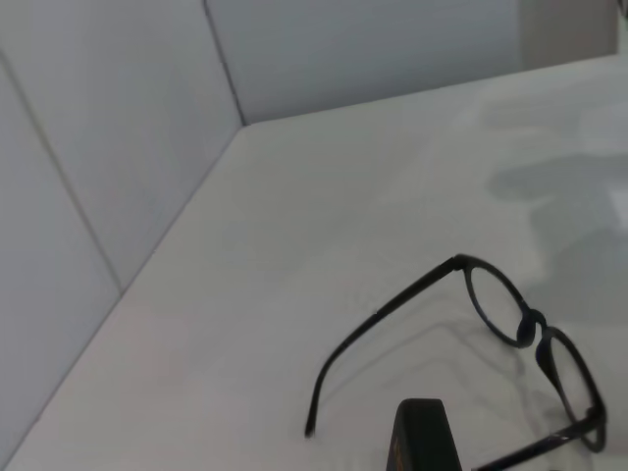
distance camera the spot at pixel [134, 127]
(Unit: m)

0.585 m

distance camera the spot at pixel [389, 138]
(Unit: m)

0.681 m

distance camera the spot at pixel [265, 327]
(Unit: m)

0.448 m

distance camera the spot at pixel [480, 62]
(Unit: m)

0.771 m

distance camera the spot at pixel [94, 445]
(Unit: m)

0.390 m

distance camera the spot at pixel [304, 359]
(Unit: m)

0.407 m

